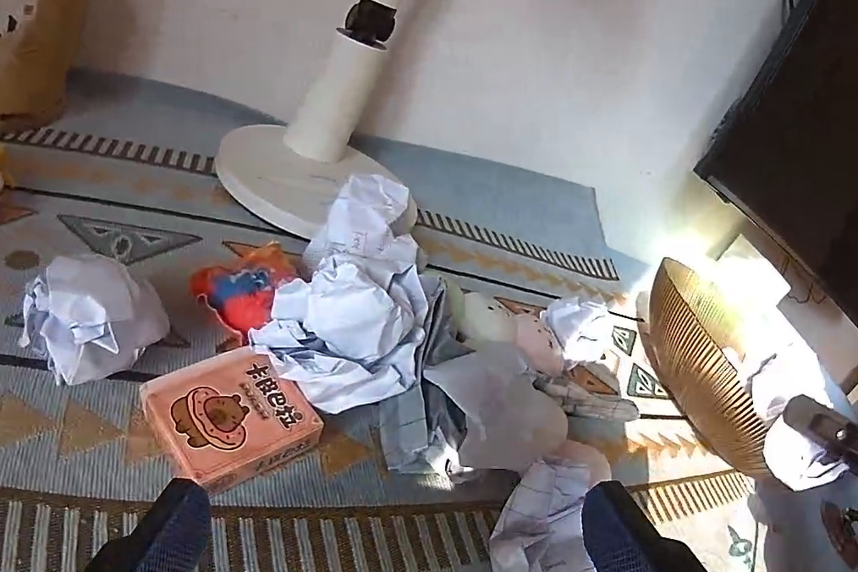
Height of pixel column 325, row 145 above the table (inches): 1.2
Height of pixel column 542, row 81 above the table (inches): 5.6
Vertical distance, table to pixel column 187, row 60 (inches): 1.8
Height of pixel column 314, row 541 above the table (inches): 0.0
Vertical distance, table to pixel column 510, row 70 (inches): 5.4
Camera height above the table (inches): 6.8
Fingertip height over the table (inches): 2.8
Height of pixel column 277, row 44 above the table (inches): 3.1
